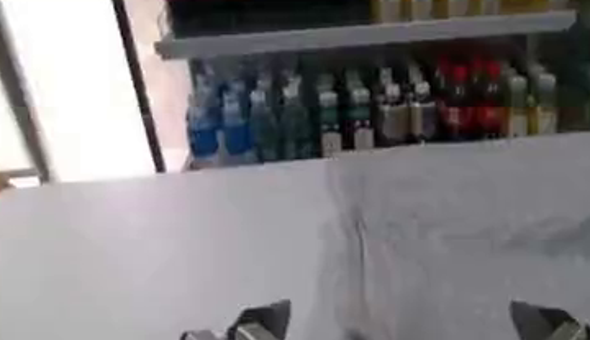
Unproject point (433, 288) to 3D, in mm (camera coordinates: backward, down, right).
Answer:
(-283, 64, 75)

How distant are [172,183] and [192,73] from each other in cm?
111.4

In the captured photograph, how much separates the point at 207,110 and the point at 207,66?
239 mm

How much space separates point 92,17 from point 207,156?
810mm

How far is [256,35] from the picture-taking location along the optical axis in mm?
1117

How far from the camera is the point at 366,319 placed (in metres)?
0.27

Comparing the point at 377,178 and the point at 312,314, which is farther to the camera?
the point at 377,178

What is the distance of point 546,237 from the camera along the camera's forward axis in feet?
1.01

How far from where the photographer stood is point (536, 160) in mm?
395

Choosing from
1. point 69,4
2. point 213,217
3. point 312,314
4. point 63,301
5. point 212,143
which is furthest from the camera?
point 69,4

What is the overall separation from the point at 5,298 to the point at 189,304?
4.27 inches

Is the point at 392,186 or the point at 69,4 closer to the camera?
the point at 392,186

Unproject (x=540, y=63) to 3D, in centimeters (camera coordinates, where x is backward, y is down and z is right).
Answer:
(-125.4, -26.1, 59.7)

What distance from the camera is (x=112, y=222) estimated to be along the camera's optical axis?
1.276 ft

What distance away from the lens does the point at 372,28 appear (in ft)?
3.64

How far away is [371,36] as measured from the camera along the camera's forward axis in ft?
3.68

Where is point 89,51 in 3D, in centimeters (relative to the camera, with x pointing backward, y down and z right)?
(-183.9, -37.7, -64.8)

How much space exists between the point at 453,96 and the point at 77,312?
1.02 meters

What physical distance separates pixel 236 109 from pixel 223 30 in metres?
0.17

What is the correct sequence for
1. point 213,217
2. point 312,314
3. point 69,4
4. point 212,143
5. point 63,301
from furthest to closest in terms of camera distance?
point 69,4
point 212,143
point 213,217
point 63,301
point 312,314

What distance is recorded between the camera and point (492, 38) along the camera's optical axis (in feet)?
4.26

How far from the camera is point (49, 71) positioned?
1876mm

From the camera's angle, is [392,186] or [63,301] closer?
[63,301]
